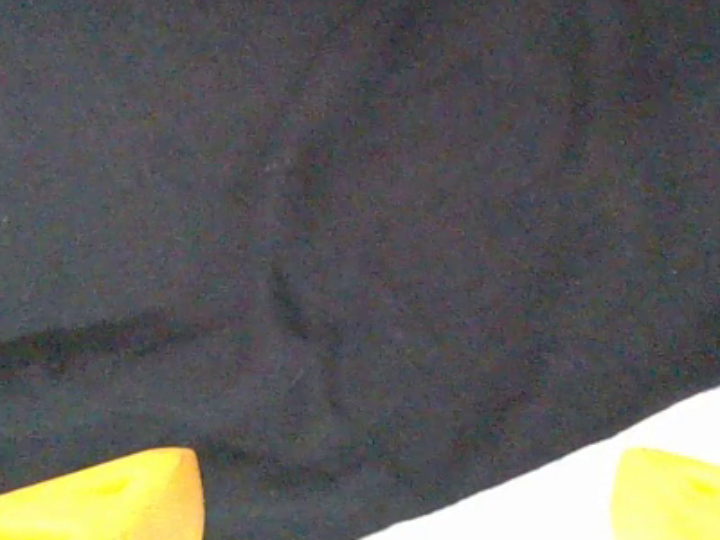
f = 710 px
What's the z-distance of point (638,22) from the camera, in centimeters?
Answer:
13.9 cm
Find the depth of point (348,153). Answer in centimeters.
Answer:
16.5 cm
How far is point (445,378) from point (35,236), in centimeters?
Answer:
11.8 cm
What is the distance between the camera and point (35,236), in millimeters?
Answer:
197 mm
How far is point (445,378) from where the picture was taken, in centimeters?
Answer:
18.0 cm
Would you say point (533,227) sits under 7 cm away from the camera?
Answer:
No
